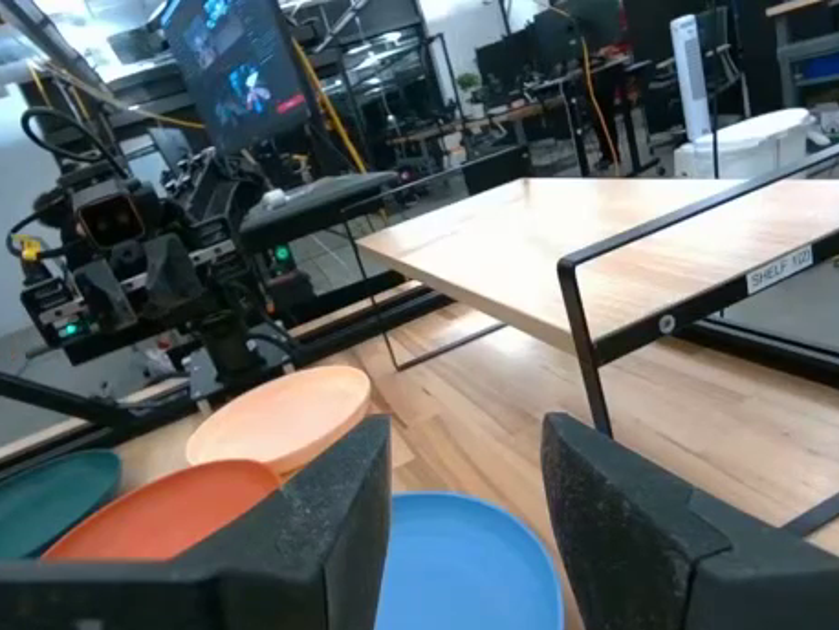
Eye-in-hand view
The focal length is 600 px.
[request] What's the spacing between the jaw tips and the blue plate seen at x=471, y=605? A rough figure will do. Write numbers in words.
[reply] Two hundred twenty-eight millimetres
